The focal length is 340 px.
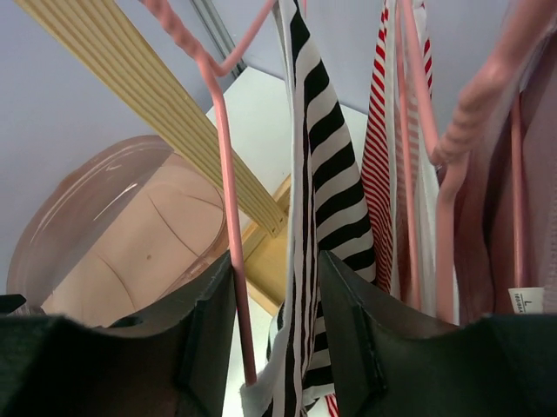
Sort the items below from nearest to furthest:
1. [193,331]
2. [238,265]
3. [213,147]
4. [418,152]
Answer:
[193,331]
[238,265]
[418,152]
[213,147]

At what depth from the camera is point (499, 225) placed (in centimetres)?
20.4

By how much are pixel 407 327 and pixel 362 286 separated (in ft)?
0.11

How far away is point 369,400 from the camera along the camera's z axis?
6.9 centimetres

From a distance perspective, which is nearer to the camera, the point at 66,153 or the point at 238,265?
the point at 238,265

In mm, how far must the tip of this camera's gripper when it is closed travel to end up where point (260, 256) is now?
456

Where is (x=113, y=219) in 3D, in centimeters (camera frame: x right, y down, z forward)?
(-36.7, 1.6, 73.8)

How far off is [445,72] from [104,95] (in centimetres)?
58.5

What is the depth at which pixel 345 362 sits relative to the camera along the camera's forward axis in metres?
0.09

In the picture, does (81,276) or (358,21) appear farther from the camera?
(81,276)

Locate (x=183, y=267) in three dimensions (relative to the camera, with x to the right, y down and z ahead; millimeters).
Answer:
(-186, 103, 640)

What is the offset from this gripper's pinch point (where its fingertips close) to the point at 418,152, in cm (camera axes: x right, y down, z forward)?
(7.7, -5.2, 3.8)

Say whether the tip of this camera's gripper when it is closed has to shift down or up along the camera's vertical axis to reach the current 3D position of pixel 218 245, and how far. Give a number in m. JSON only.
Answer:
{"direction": "down", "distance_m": 0.033}

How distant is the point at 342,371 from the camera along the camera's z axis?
97 mm

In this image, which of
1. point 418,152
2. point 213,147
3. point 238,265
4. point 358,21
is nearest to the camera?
point 238,265

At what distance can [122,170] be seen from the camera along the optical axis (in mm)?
694

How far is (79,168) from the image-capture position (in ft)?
2.17

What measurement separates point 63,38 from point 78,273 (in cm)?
60.8

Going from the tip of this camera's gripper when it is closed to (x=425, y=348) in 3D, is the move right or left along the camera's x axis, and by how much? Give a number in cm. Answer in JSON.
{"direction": "right", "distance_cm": 2.1}

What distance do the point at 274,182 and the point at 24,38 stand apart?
0.45 metres

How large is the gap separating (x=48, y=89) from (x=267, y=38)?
1.315 feet

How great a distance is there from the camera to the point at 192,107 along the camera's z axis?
1.089ft

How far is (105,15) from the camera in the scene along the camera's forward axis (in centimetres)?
23.3

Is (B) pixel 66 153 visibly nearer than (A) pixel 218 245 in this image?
No

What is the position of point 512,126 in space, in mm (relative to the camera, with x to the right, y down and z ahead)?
(119, -44, 174)

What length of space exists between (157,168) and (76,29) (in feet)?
1.70

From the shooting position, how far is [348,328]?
8.7cm
